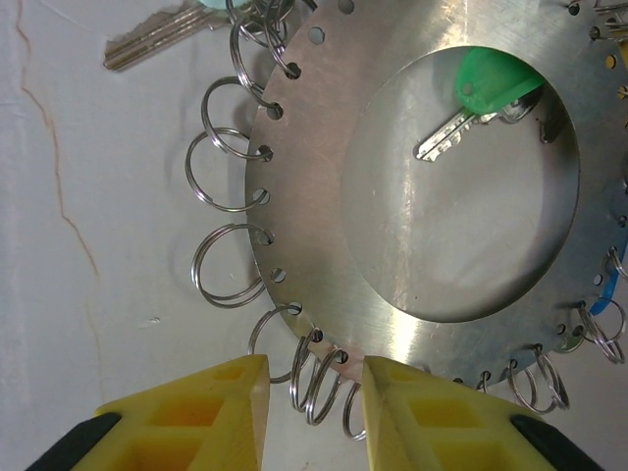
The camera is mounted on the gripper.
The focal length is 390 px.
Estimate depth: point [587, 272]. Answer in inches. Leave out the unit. 5.4
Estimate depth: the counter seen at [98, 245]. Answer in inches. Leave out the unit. 4.0
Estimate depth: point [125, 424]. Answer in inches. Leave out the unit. 2.4
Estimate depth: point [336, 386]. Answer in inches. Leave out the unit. 4.8
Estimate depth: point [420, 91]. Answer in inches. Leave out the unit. 4.8
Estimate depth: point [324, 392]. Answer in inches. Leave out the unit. 4.8
